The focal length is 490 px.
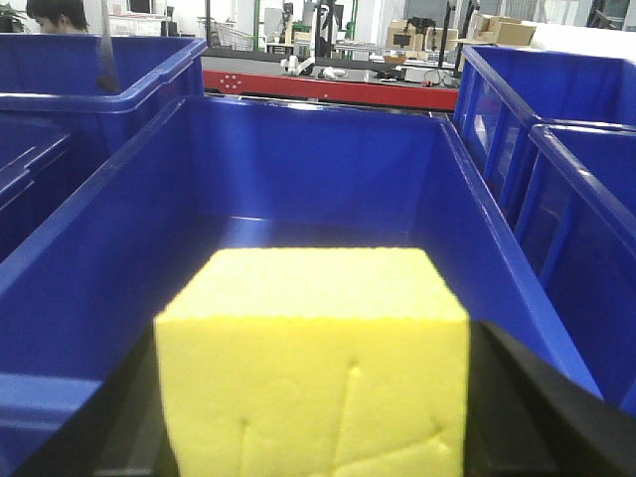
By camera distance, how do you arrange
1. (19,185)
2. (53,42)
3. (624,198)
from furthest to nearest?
1. (53,42)
2. (624,198)
3. (19,185)

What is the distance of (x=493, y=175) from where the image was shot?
78.7 centimetres

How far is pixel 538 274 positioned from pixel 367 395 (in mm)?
558

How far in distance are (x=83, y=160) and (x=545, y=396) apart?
0.56 m

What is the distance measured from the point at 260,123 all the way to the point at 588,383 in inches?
19.52

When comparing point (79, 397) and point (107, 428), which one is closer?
point (107, 428)

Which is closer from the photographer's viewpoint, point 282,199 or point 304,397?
point 304,397

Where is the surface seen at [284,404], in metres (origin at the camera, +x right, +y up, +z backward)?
(-0.005, -0.031, -0.083)

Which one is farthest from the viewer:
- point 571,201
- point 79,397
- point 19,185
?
point 571,201

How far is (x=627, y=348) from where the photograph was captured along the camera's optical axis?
415mm

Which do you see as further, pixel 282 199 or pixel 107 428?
pixel 282 199

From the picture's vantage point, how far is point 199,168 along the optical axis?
2.213 feet

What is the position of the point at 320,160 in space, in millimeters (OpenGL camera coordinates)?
(4, 86, -671)

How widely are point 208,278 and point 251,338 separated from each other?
0.058ft

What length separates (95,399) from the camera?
0.271 feet

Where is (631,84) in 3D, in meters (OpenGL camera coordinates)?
(0.602, 0.266, -0.948)

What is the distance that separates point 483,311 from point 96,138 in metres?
0.43

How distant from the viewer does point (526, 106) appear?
0.68 m

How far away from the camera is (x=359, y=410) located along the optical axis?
8.4cm

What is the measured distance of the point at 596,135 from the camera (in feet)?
1.99

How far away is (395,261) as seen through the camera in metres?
0.10

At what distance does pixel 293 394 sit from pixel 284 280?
19 mm

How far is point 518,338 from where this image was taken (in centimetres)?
33.2
